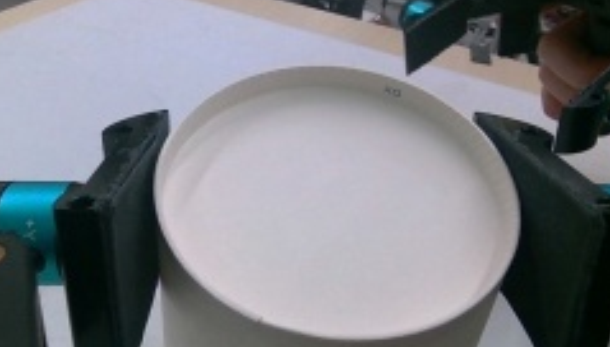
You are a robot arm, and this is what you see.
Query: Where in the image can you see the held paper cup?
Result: (x=330, y=264)
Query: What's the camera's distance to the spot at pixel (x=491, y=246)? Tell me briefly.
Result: It's roughly 8.7 cm from the lens.
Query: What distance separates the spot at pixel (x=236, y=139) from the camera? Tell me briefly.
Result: Somewhere near 9.7 cm.
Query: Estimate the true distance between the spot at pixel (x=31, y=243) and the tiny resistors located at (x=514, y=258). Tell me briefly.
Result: I can't find the tiny resistors in this picture.
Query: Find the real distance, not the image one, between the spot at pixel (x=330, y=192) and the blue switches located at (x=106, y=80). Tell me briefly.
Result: This photo doesn't show any blue switches.
